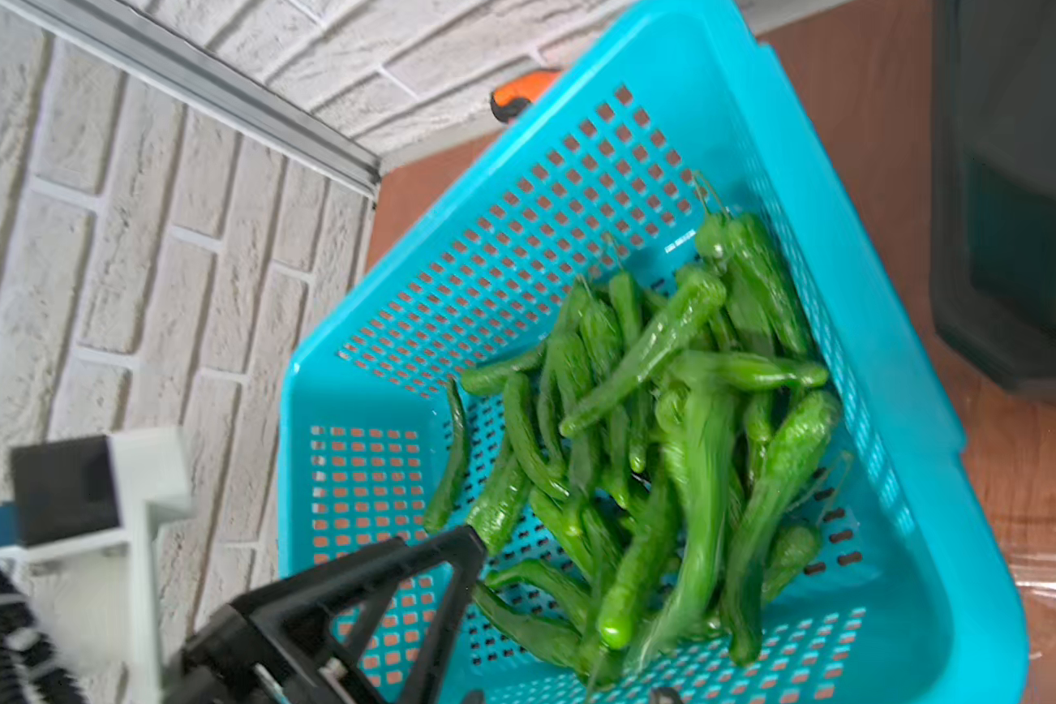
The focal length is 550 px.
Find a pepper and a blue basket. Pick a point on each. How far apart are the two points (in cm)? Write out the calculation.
Pepper: at (796, 449), depth ~ 21.9 cm
Blue basket: at (883, 682), depth ~ 14.8 cm
Difference across the image ~ 5.5 cm
Depth difference = 21.9 - 14.8 = 7.1 cm
Distance = sqrt(difference across the image**2 + depth difference**2) = sqrt(5.5**2 + 7.1**2) = 9.0 cm
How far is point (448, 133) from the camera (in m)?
0.516
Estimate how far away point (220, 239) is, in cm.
53.4
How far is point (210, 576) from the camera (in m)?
0.549
